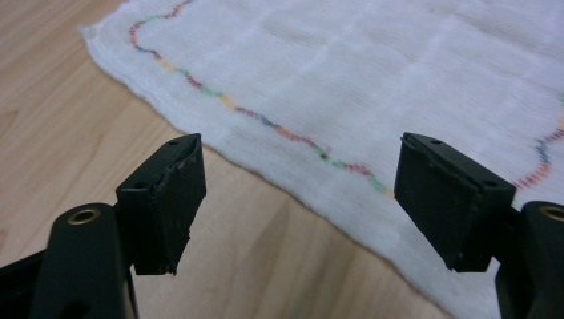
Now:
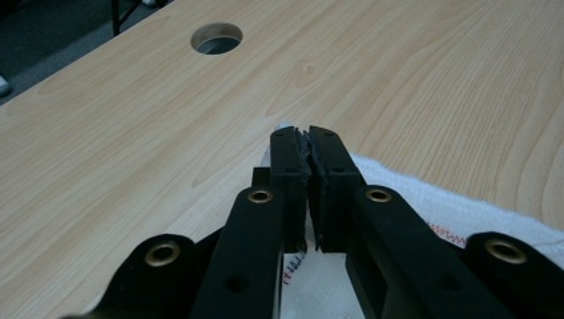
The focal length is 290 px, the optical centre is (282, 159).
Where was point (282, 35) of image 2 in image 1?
out of view
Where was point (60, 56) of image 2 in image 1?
out of view
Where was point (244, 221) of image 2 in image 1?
on the gripper
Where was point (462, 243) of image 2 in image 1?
out of view
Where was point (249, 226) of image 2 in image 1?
on the gripper
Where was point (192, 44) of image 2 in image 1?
out of view
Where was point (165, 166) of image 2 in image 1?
out of view
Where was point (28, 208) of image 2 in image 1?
out of view
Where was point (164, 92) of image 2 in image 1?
out of view
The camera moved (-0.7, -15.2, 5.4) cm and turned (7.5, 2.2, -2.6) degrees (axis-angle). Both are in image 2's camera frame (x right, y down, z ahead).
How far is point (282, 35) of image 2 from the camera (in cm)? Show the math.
In image 1: out of view, so can't triangulate
Depth ≈ 27.7 cm
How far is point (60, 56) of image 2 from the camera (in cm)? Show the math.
In image 1: out of view, so can't triangulate
Depth ≈ 129.3 cm
